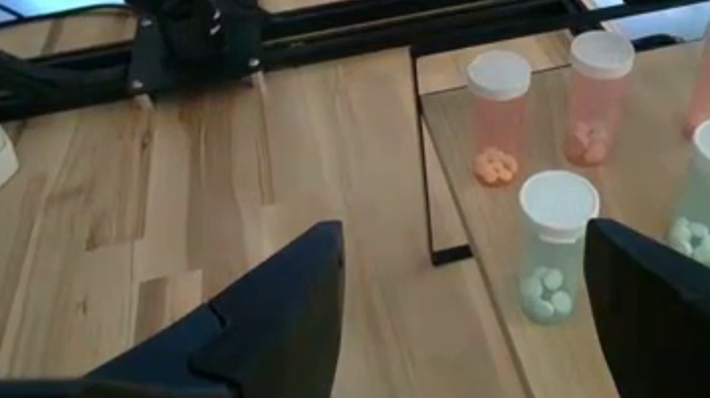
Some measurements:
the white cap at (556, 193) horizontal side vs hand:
right
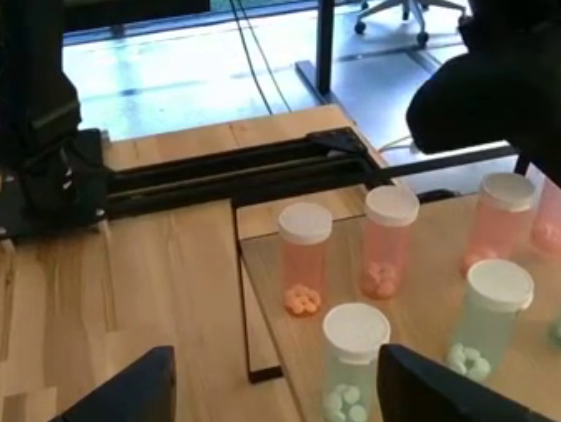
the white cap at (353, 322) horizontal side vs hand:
right
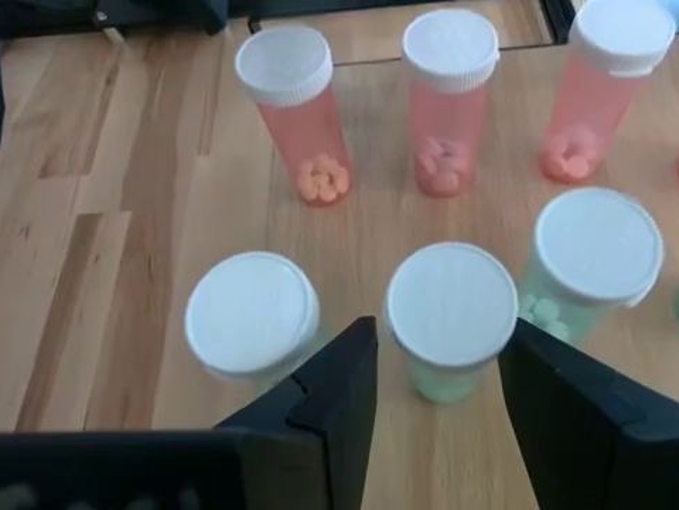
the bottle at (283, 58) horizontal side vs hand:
left
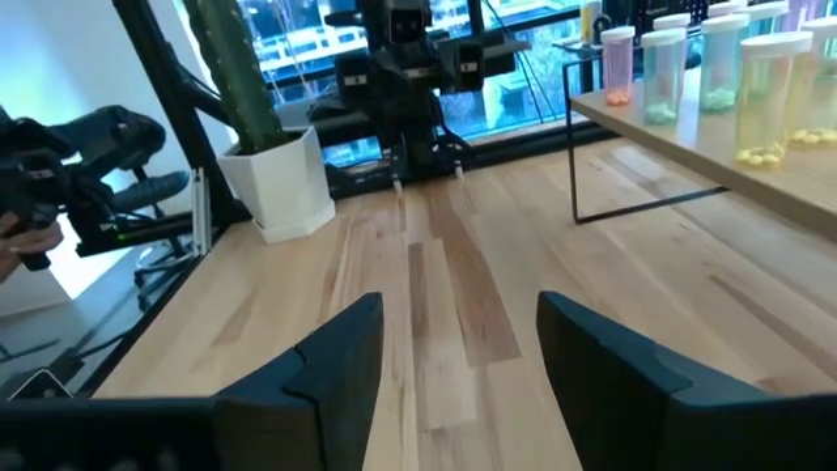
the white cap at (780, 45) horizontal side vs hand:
right
